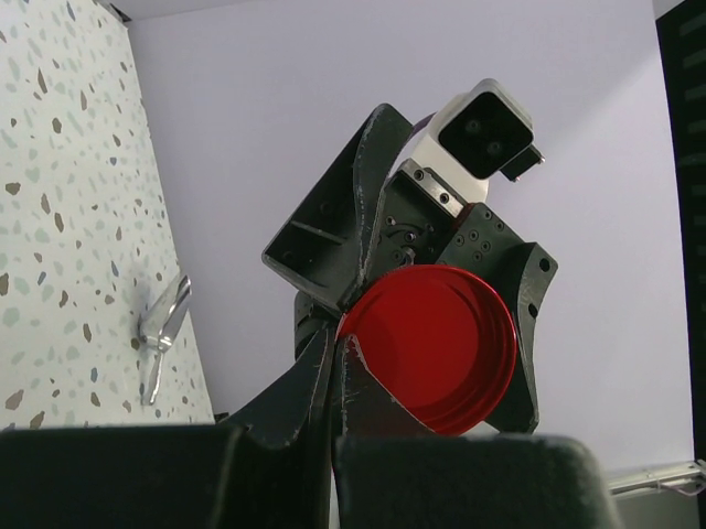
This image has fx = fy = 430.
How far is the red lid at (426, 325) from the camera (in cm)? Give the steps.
Actual span ≈ 6.1 cm
Opposite edges: (379, 278), (500, 399)
Span in pixels = √((500 − 379)² + (399 − 278)²) = 171 px
Distance from the camera = focal length × actual span ÷ span in pixels = 430 × 6.1 ÷ 171 = 15.3 cm
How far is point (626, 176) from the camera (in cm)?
79.5
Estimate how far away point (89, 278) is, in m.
0.478
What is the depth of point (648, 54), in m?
0.766
